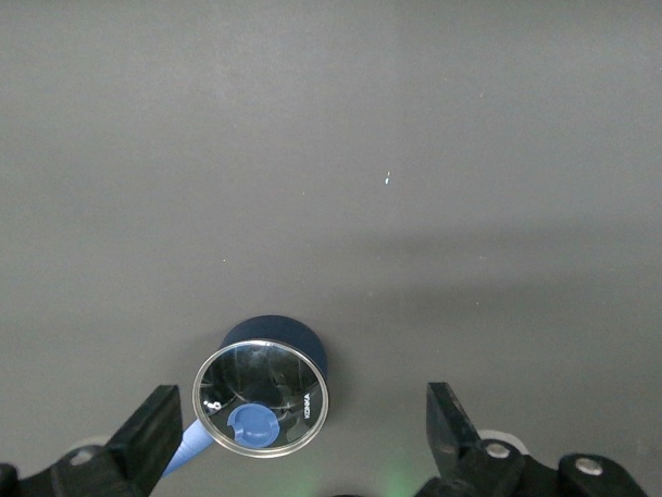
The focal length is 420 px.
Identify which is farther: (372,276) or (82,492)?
(372,276)

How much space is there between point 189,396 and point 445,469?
57.9 centimetres

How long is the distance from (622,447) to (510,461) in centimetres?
71.2

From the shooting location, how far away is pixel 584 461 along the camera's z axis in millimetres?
97

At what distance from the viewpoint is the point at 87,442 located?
64.9cm

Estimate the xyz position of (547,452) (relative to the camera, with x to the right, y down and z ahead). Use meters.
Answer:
(0.332, 0.314, 0.638)

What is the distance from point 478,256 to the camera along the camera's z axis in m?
0.555

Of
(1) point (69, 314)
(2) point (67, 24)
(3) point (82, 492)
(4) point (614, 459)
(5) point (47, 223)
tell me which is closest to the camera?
(3) point (82, 492)

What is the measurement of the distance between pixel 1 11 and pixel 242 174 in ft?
1.075

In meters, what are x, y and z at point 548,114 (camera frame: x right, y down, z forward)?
(0.263, -0.162, 0.505)

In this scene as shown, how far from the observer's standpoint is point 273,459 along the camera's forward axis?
0.651 meters

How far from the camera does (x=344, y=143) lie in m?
0.520

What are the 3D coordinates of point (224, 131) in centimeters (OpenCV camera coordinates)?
(-13.1, -14.5, 51.9)

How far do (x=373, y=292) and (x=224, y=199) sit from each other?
0.232 meters

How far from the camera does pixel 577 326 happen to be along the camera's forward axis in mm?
580

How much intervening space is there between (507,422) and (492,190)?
351mm

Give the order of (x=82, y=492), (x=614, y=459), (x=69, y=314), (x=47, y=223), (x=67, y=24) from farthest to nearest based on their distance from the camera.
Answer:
(x=614, y=459), (x=69, y=314), (x=47, y=223), (x=67, y=24), (x=82, y=492)

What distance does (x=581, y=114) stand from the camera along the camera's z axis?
1.654ft

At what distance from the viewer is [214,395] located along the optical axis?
0.525m

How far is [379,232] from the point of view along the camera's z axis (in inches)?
21.64

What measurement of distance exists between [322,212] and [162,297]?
25.2cm

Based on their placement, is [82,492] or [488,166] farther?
[488,166]

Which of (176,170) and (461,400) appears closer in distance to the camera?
(176,170)
